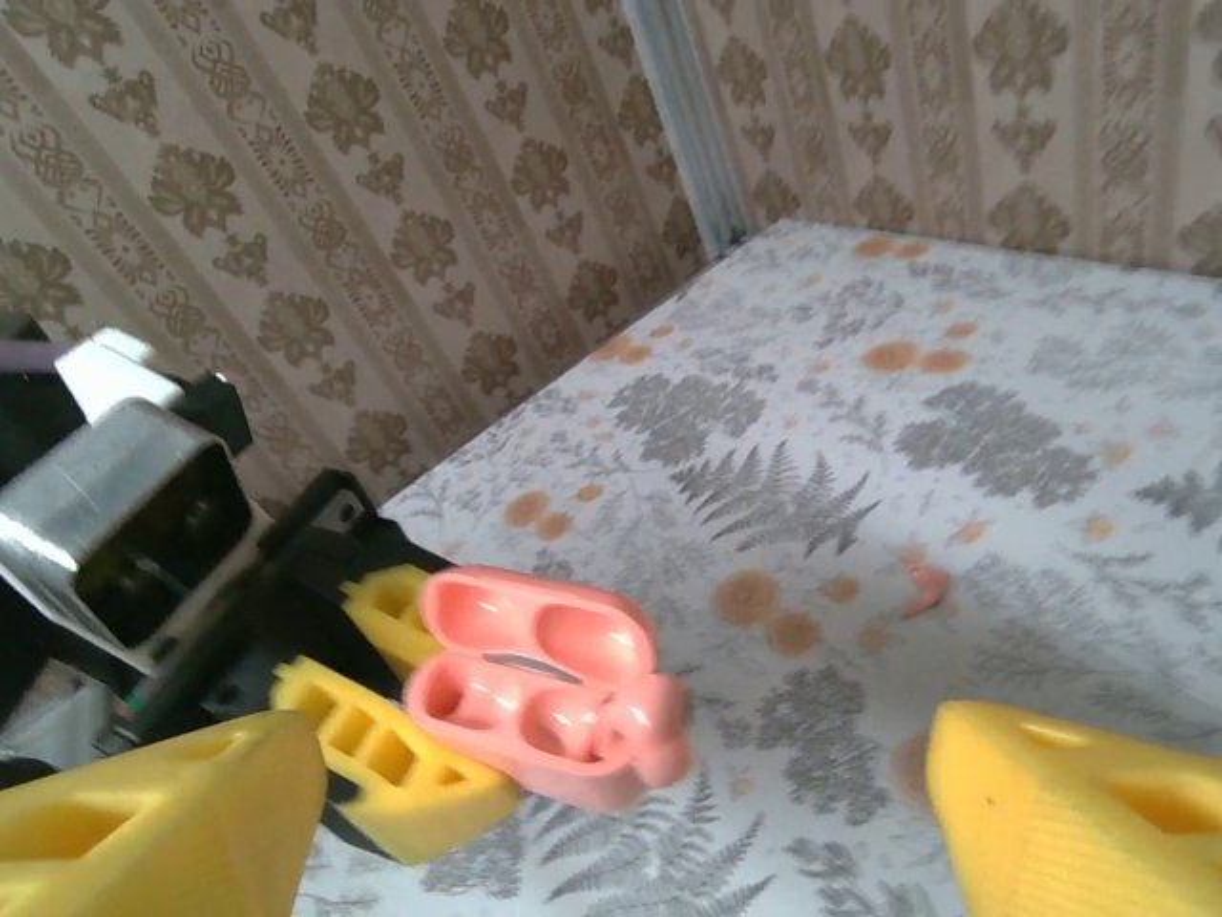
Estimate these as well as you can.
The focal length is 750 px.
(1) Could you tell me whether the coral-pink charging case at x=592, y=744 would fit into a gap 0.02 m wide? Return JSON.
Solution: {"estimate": false}
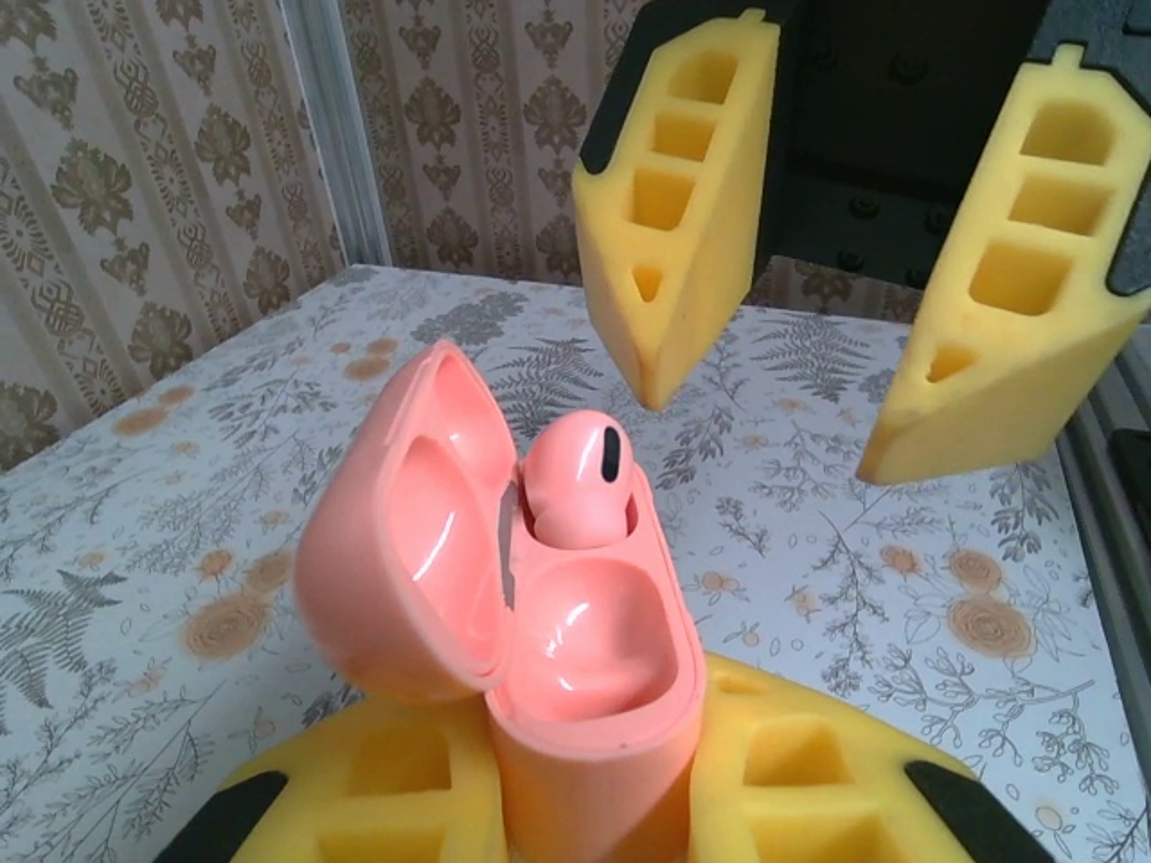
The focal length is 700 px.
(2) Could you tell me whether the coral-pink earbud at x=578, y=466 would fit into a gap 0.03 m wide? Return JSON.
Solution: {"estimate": true}
